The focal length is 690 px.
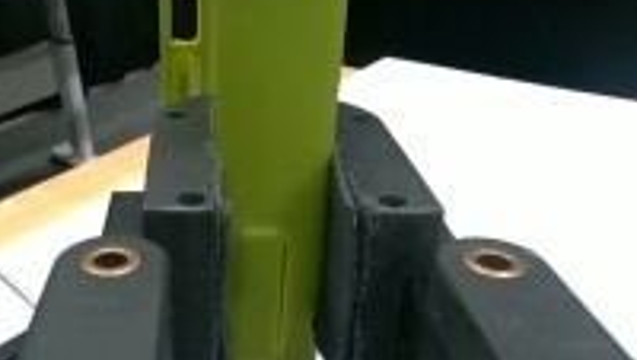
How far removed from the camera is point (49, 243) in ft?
1.47

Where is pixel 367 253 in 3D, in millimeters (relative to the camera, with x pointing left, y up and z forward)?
(-6, -9, 85)

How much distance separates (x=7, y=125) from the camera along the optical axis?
2.26 m

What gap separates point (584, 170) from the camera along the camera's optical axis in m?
0.54

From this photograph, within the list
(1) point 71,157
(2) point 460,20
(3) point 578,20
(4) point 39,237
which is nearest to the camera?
(4) point 39,237

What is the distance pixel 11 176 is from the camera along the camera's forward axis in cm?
193.8

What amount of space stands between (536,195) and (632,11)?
571 millimetres

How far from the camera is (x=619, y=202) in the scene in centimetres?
49.7

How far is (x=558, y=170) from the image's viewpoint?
0.54m

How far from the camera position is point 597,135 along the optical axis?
23.20 inches

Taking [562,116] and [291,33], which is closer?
[291,33]

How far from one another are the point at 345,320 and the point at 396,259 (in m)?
0.01

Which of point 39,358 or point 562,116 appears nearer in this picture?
point 39,358

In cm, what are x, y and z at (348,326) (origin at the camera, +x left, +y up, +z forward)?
(-0.4, -1.9, 8.9)

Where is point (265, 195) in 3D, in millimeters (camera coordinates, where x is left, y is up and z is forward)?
(7, -2, 94)

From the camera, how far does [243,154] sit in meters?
0.09

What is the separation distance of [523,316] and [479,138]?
0.53 m

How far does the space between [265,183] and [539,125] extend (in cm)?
55.0

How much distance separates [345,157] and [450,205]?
0.40 metres

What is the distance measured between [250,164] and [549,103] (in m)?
0.60

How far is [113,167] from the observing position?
589 mm

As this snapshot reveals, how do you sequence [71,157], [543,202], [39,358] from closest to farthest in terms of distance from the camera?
1. [39,358]
2. [543,202]
3. [71,157]

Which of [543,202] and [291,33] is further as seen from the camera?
[543,202]
